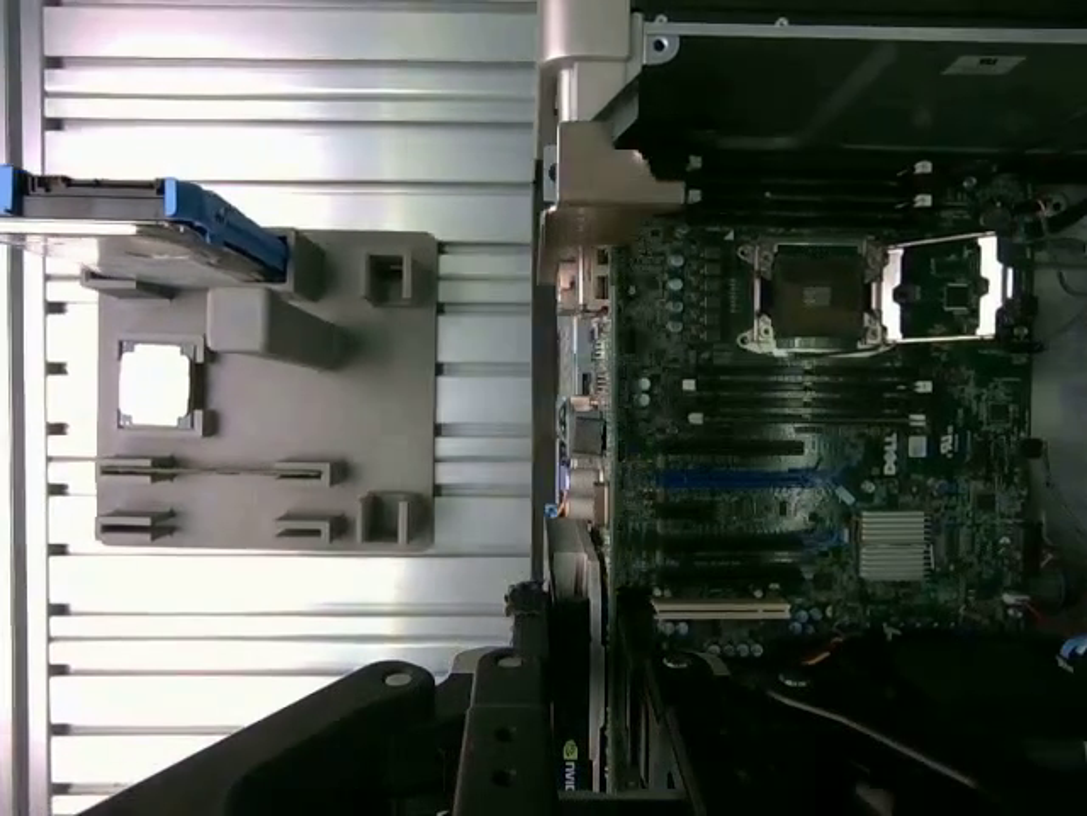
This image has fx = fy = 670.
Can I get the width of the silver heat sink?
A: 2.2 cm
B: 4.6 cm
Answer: B
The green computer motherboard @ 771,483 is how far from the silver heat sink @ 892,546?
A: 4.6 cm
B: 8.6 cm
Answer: B
